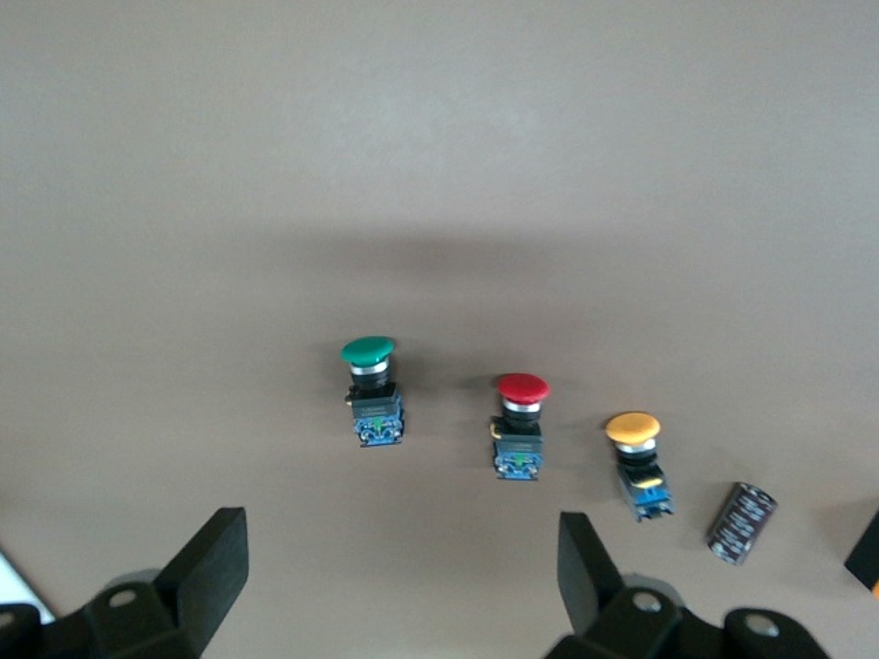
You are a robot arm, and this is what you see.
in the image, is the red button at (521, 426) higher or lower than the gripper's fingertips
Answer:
higher
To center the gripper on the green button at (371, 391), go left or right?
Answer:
left
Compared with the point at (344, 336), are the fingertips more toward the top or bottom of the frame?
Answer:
bottom
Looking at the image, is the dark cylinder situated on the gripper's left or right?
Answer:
right
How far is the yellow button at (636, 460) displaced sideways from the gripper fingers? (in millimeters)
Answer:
right by 162
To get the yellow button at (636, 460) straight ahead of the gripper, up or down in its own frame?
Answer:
down
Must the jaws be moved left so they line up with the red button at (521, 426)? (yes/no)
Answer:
no
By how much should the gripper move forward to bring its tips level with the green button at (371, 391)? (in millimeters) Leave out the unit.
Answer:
232
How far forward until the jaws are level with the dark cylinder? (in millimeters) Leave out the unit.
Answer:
250
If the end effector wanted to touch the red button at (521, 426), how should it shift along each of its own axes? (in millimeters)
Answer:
right by 72, then down by 39, then forward by 234
